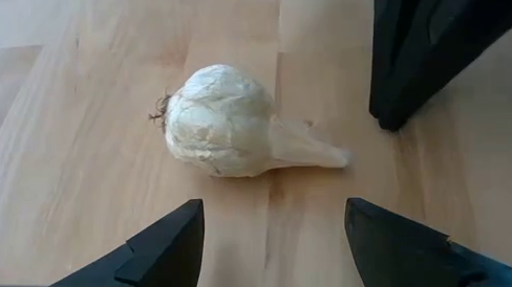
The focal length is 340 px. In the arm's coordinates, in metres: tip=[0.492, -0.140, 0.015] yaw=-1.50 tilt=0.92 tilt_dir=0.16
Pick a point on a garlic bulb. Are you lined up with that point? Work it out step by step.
Garlic bulb: pixel (229, 135)
Where the gripper would land if lowered vertically: (275, 236)
Gap right in the image ≈ -0.012 m
Gap up in the image ≈ 0.026 m
Image right, in the arm's axes = (cos(yaw), sin(yaw)) = (cos(-1.50), sin(-1.50)) = (0.071, -0.997)
Image up, in the arm's axes = (-sin(yaw), cos(yaw)) = (0.997, 0.071)
Move = gap right × image right + gap up × image up = -0.012 × (0.071, -0.997) + 0.026 × (0.997, 0.071) = (0.025, 0.014) m
Goal = tip + move = (0.492, -0.140) + (0.025, 0.014) = (0.517, -0.126) m
Distance to move = √(0.025² + 0.014²) = 0.029 m
Lined up (within 0.02 m)? 0.029 ≥ 0.02, so no
